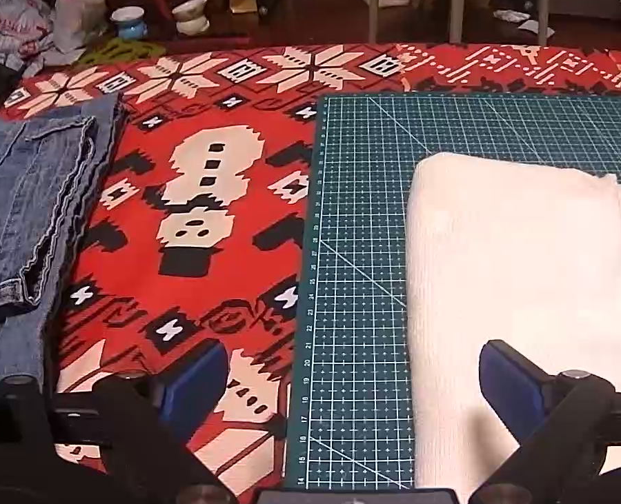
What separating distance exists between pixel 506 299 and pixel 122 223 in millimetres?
245

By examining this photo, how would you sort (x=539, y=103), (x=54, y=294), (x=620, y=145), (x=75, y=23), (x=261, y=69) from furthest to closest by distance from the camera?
(x=75, y=23)
(x=261, y=69)
(x=539, y=103)
(x=620, y=145)
(x=54, y=294)

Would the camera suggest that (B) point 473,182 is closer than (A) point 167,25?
Yes

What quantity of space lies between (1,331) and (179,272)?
0.113 m

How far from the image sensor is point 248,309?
0.910ft

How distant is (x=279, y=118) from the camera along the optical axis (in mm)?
390

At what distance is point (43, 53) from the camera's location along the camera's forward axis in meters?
1.709

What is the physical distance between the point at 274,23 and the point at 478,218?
1.589 m

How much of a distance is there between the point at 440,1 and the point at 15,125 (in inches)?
59.97

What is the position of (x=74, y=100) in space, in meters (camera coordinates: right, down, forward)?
(-0.234, -0.145, 0.451)

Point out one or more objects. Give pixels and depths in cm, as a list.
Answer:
- green cutting mat (357,271): 28.5 cm
- cream garment (597,271): 23.2 cm
- red patterned cloth (192,217): 32.6 cm

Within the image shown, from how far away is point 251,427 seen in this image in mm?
233

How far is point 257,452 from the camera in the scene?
0.734 feet

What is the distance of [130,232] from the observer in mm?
324

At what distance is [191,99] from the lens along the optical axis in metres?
0.424

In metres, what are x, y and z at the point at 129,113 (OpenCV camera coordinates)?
(-0.159, -0.118, 0.417)

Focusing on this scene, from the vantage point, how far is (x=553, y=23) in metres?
1.495

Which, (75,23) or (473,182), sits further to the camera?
(75,23)
